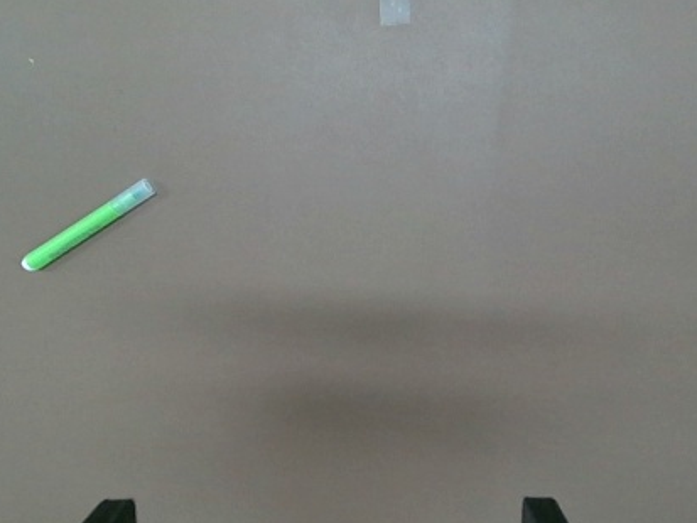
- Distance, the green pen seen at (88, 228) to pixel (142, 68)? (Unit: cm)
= 14.1
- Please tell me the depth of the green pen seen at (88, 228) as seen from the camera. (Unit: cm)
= 56.0
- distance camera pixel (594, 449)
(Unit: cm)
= 55.6
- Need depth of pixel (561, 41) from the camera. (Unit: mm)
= 511
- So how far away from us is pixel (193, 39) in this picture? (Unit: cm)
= 53.6
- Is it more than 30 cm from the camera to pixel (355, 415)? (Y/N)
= Y
